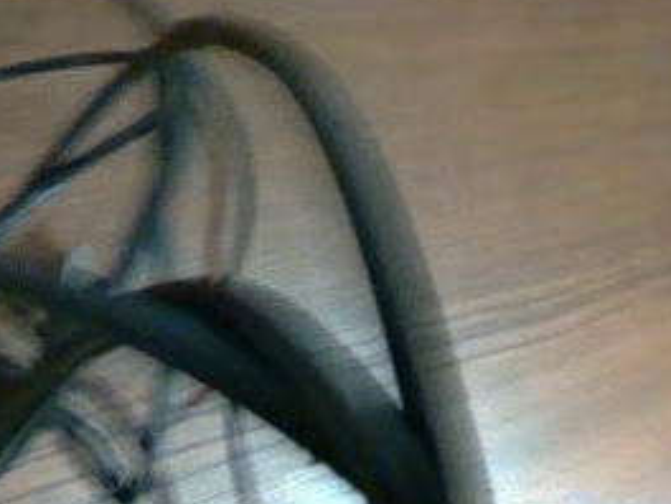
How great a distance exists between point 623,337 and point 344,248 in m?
0.198

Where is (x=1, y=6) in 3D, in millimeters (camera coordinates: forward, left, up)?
(235, 98, 72)

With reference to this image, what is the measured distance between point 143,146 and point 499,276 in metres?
0.184

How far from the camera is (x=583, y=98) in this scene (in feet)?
1.351

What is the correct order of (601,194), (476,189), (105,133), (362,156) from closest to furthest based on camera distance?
(105,133) < (362,156) < (476,189) < (601,194)

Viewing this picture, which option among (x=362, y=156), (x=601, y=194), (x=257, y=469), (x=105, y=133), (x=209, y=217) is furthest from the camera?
(x=601, y=194)

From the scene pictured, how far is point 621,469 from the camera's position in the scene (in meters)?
0.459

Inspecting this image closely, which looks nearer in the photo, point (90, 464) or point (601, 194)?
point (90, 464)

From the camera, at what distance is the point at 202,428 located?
0.947 ft

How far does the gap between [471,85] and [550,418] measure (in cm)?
16.8

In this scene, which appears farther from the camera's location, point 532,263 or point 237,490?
point 532,263

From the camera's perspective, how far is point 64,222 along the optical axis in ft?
0.826

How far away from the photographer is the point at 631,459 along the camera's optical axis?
46.5 cm

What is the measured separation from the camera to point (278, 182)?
303mm

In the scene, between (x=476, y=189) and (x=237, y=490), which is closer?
(x=237, y=490)

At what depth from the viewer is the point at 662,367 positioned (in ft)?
1.560

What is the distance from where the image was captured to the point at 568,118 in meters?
0.406

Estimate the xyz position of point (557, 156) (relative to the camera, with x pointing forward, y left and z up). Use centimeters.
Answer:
(40.3, -10.2, 4.4)

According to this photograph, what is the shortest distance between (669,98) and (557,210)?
105mm

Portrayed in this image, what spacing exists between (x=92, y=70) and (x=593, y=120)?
25.7 centimetres

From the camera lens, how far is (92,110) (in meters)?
0.255

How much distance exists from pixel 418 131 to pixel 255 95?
80mm

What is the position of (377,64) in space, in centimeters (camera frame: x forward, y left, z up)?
(32.9, -1.5, 7.2)
